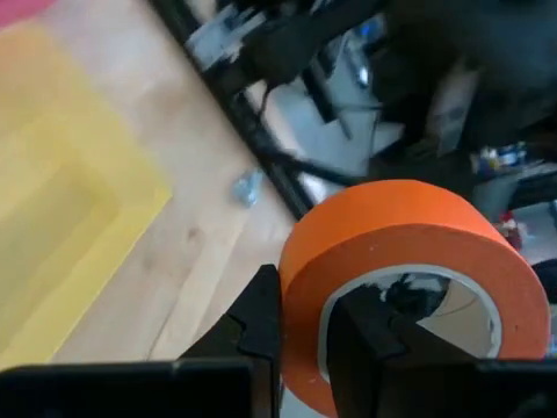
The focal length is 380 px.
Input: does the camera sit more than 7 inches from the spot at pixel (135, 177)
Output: Yep.
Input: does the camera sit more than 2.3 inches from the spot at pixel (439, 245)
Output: Yep.
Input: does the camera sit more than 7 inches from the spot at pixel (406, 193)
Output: Nope.
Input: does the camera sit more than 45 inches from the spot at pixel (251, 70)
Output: Nope.
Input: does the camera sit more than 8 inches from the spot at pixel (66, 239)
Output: Yep.
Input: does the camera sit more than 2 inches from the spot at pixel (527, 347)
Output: Yep.
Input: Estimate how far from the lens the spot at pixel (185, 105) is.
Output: About 20.7 inches.
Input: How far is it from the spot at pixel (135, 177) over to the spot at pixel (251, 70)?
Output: About 11.3 inches.
